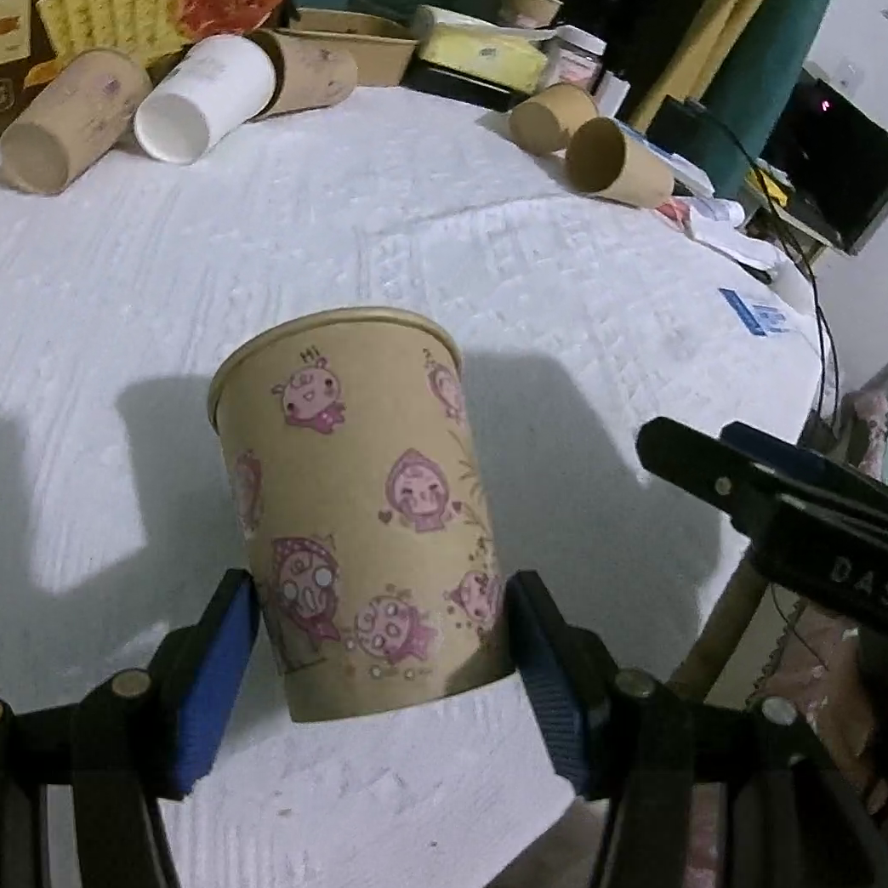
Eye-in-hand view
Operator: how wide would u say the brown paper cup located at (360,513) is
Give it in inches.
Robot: 2.1 inches
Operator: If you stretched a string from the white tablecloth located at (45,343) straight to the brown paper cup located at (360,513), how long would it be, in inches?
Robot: 6.6 inches
